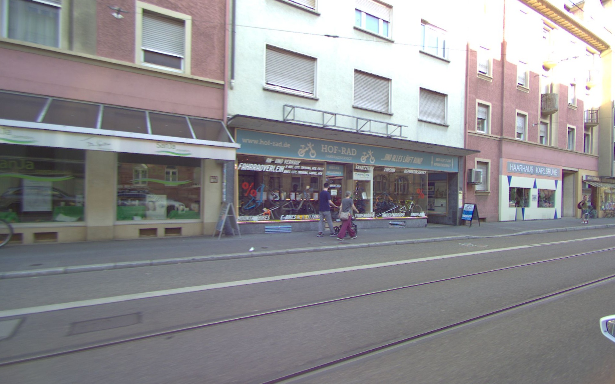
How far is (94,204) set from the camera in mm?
8683

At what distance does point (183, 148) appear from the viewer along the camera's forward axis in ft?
27.8

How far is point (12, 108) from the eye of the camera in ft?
25.3

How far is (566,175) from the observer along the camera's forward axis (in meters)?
24.7

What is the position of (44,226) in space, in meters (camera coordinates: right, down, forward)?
(-6.96, 0.81, 8.28)

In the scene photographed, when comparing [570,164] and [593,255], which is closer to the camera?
[593,255]

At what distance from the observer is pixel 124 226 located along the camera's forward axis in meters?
9.23

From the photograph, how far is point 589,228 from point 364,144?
1299 centimetres

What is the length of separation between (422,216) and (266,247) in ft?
32.3

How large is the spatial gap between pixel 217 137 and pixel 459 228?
1171cm

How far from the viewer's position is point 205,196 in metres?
10.2

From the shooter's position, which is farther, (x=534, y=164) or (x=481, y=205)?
(x=534, y=164)

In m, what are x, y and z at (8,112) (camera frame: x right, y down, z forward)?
(-7.46, -1.94, 7.80)

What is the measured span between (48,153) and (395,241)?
15.2 meters

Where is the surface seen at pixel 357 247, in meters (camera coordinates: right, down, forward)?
(1.40, 1.49, 9.22)

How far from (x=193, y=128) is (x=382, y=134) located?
23.8 ft

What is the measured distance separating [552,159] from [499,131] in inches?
279

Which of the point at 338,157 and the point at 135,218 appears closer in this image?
the point at 135,218

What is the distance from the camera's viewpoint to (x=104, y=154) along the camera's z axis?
8.81 m

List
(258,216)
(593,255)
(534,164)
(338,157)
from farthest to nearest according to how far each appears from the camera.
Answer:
(534,164) → (338,157) → (258,216) → (593,255)

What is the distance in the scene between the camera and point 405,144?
1457 cm

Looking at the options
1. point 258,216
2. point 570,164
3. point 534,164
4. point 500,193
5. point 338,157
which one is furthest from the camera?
point 570,164

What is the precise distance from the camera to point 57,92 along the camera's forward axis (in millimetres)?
8204
